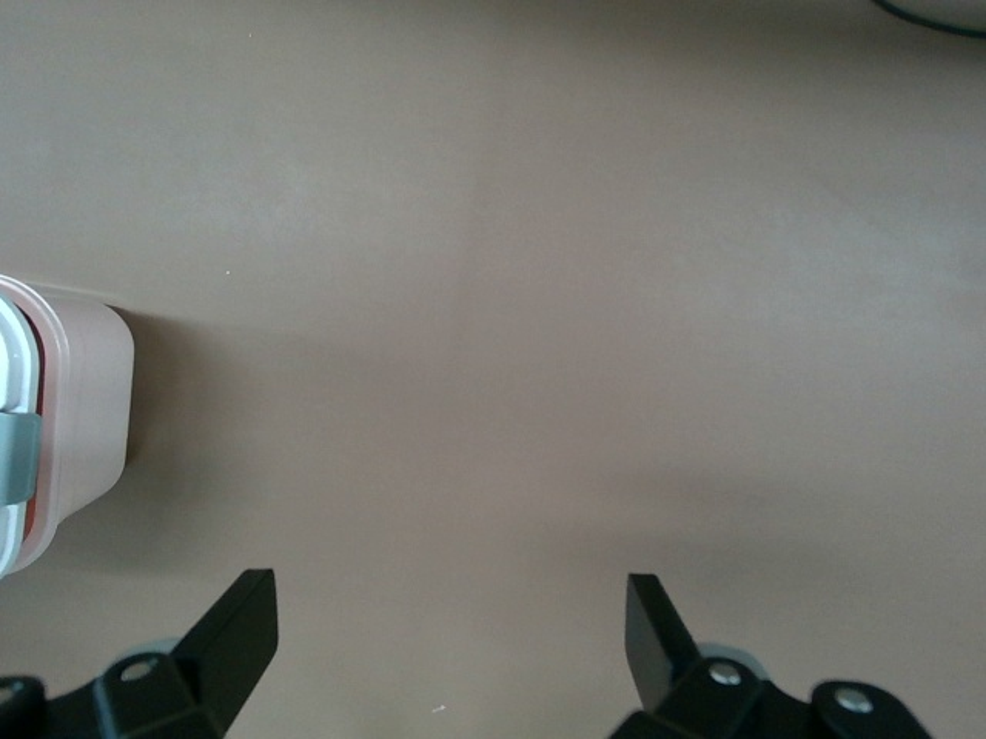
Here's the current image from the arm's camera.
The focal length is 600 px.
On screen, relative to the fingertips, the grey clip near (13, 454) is higher.
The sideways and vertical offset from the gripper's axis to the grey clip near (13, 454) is 13.4 inches left and 1.3 inches down.
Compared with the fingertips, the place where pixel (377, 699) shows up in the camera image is lower.
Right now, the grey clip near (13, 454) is 17.1 inches from the gripper tips.
